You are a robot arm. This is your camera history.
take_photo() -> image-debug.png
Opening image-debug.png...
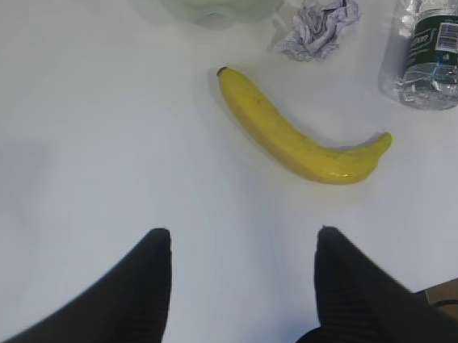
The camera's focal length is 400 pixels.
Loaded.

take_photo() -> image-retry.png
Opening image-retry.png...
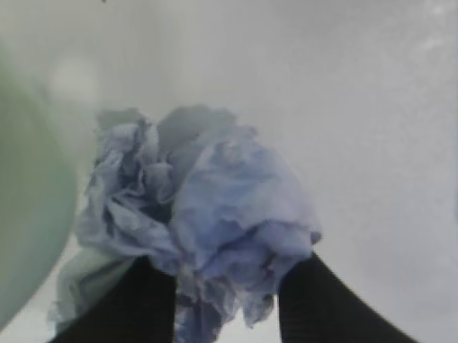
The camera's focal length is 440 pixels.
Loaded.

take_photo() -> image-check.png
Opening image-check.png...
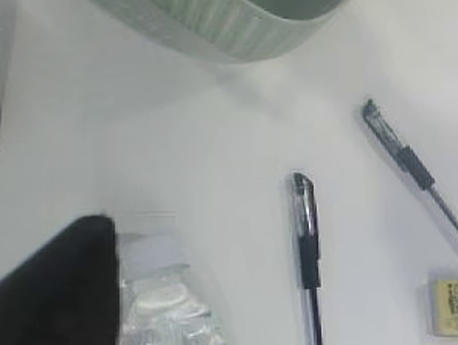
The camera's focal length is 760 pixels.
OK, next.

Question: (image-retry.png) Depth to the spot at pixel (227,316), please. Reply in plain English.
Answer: The depth is 0.108 m.

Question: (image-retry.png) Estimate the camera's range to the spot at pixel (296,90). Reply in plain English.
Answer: 0.122 m from the camera.

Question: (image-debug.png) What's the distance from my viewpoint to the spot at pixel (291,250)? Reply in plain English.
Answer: The camera is 0.414 m from the spot at pixel (291,250).

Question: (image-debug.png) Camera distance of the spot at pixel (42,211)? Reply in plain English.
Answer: Depth: 0.400 m.

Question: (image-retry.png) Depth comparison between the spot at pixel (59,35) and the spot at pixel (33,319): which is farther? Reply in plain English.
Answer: That would be the spot at pixel (33,319).

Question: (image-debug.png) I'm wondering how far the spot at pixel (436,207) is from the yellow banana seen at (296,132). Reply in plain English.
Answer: Around 0.179 m, point to point.

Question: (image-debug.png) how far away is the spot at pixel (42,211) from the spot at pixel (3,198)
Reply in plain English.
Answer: About 0.039 m.

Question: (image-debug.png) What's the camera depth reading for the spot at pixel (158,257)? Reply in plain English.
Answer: Roughly 0.104 m from the viewpoint.

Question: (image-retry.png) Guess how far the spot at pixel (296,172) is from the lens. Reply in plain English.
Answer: About 0.131 m.

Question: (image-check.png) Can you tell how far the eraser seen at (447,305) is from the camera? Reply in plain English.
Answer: 0.461 m or so.

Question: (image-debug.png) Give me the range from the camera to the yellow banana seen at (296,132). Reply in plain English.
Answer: 0.391 m.

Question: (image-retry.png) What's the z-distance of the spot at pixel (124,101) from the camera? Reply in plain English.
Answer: 0.120 m, roughly.

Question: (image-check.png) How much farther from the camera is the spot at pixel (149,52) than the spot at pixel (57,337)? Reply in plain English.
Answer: by 0.369 m

